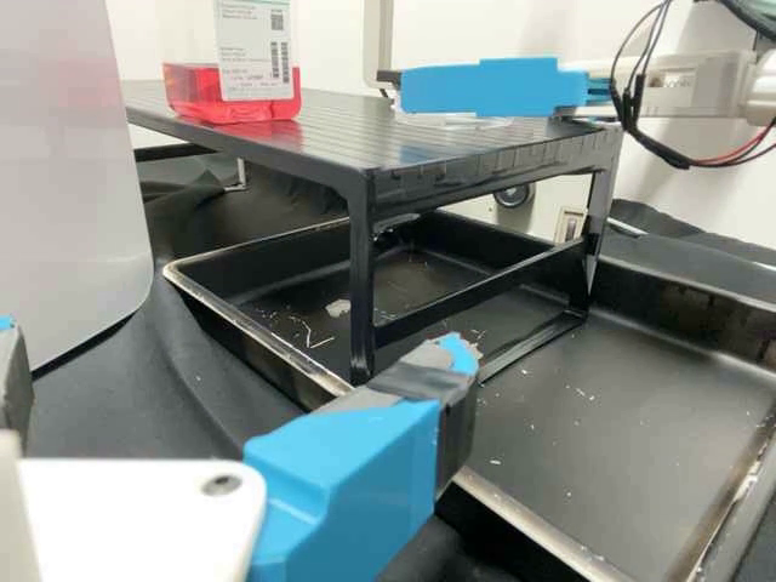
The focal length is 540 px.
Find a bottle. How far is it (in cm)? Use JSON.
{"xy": [230, 66], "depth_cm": 32.5}
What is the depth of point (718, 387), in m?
0.344
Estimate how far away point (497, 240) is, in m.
0.490
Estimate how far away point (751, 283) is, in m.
0.486
